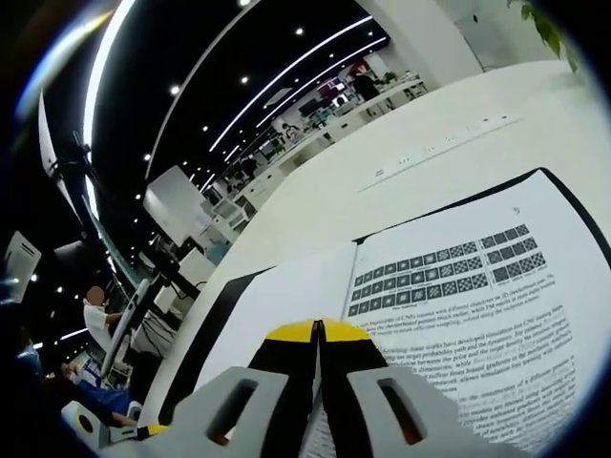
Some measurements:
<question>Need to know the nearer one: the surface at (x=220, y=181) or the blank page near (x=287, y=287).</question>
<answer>blank page near (x=287, y=287)</answer>
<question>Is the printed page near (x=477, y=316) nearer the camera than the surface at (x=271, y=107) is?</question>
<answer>Yes</answer>
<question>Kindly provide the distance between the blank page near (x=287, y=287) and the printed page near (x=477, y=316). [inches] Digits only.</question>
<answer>6.9</answer>
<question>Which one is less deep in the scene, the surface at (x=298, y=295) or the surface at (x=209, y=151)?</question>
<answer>surface at (x=298, y=295)</answer>
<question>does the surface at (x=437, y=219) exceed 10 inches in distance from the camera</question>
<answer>No</answer>
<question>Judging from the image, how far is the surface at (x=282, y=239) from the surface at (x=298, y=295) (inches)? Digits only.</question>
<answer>6.6</answer>
